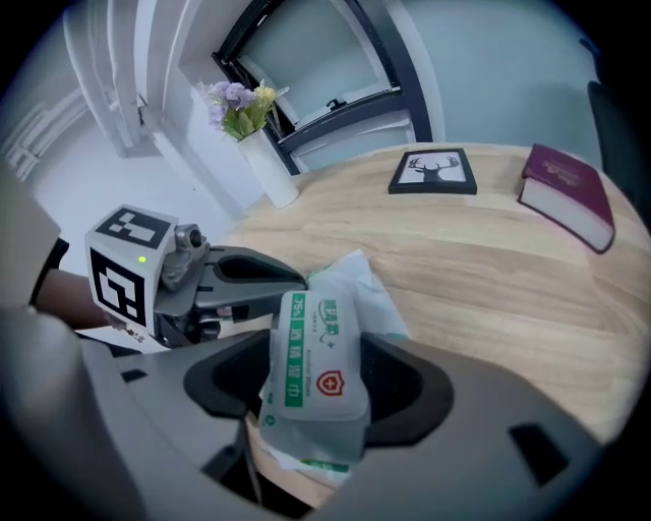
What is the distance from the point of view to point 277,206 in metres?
0.497

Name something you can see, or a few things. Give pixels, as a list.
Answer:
- pack (357,278)

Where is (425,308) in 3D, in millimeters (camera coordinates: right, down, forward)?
(104, 48, 128)

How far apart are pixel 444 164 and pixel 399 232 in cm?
21.5

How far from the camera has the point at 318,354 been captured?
0.089 m

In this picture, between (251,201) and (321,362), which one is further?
(251,201)

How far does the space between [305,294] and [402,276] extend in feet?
0.377

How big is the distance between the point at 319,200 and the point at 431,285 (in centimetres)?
32.8

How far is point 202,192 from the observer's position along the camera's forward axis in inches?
46.02

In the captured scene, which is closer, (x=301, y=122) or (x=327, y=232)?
(x=327, y=232)

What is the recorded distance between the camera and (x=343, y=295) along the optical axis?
112mm

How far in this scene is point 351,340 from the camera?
9.5 centimetres

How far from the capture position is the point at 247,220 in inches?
24.29

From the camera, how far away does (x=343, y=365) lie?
3.30 inches

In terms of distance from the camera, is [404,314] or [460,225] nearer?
[404,314]

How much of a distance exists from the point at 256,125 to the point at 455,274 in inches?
20.71

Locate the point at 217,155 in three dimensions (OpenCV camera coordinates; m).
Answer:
(-0.785, -0.810, 0.935)

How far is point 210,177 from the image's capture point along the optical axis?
1223 millimetres
